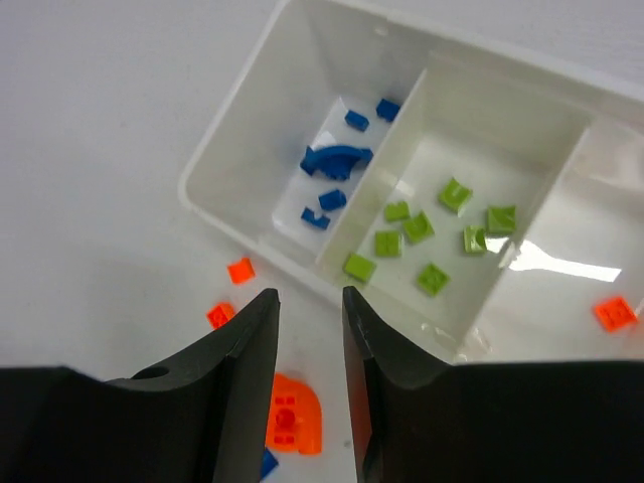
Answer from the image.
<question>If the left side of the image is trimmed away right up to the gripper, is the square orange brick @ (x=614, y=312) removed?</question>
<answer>no</answer>
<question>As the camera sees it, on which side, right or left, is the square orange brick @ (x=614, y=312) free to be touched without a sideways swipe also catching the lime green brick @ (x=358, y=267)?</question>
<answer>right</answer>
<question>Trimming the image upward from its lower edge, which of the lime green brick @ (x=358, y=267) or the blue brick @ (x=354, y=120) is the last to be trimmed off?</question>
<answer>the blue brick</answer>
